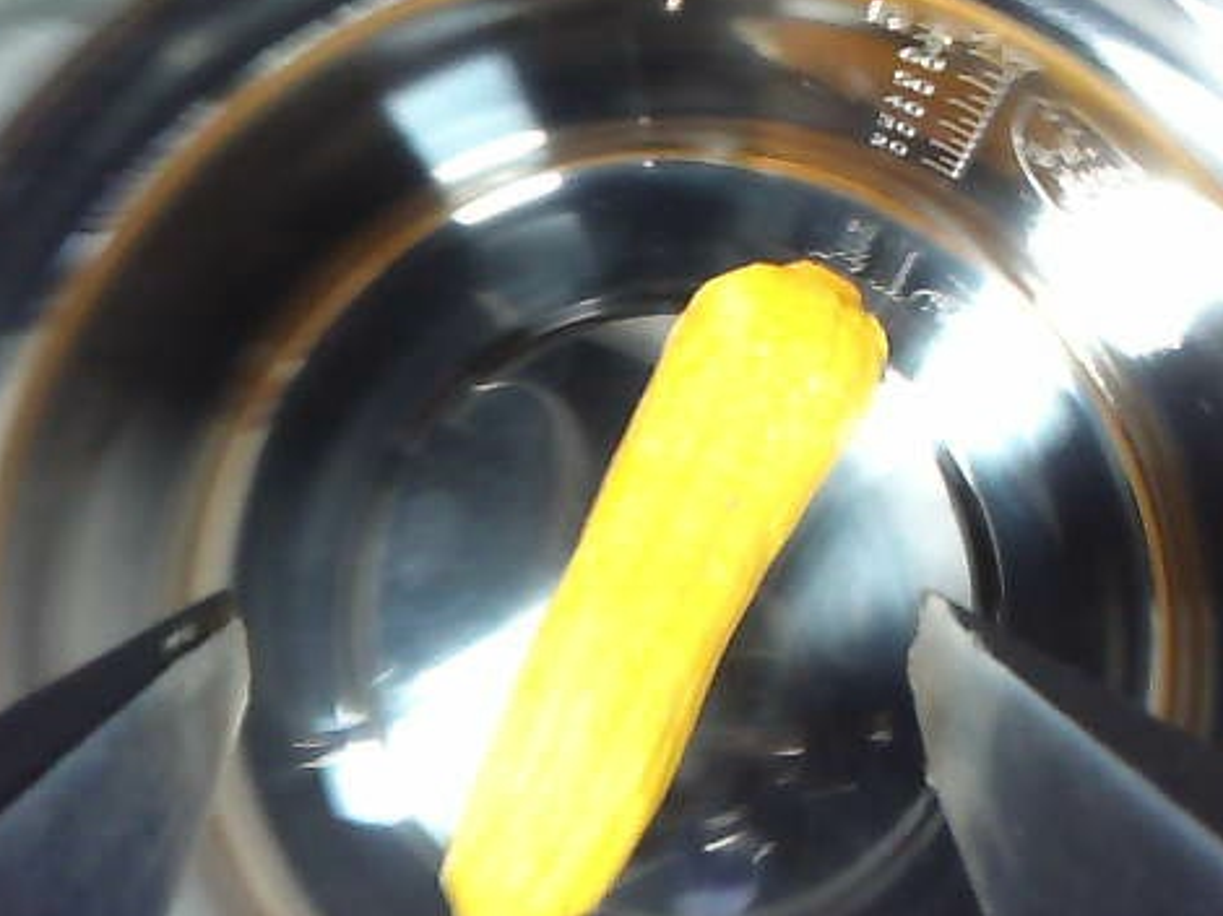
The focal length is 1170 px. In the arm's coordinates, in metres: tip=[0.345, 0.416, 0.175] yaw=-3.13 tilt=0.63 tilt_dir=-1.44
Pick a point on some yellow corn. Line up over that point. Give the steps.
Yellow corn: at (670, 594)
Where the gripper would land: (608, 646)
Error right in the picture ~ 0.010 m
Error up in the picture ~ 0.009 m
Picture right, in the arm's axes = (cos(yaw), sin(yaw)) = (cos(-3.13), sin(-3.13)) = (-1.000, -0.012)
Picture up, in the arm's axes = (-sin(yaw), cos(yaw)) = (0.012, -1.000)
Move = error right * picture right + error up * picture up = 0.010 * (-1.000, -0.012) + 0.009 * (0.012, -1.000) = (-0.010, -0.009) m
New position = tip + move = (0.345, 0.416) + (-0.010, -0.009) = (0.335, 0.407) m
Distance to move = sqrt((-0.010)**2 + (-0.009)**2) = 0.013 m
Lined up before the move (within 0.02 m)? 0.013 < 0.02, so yes
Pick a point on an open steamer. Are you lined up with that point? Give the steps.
Open steamer: at (42, 428)
Where the gripper would land: (608, 646)
Error right in the picture ~ -0.090 m
Error up in the picture ~ 0.033 m
Picture right, in the arm's axes = (cos(yaw), sin(yaw)) = (cos(-3.13), sin(-3.13)) = (-1.000, -0.012)
Picture up, in the arm's axes = (-sin(yaw), cos(yaw)) = (0.012, -1.000)
Move = error right * picture right + error up * picture up = -0.090 * (-1.000, -0.012) + 0.033 * (0.012, -1.000) = (0.090, -0.032) m
New position = tip + move = (0.345, 0.416) + (0.090, -0.032) = (0.435, 0.384) m
Distance to move = sqrt(0.090**2 + (-0.032)**2) = 0.096 m
Lined up (within 0.02 m)? 0.096 >= 0.02, so no
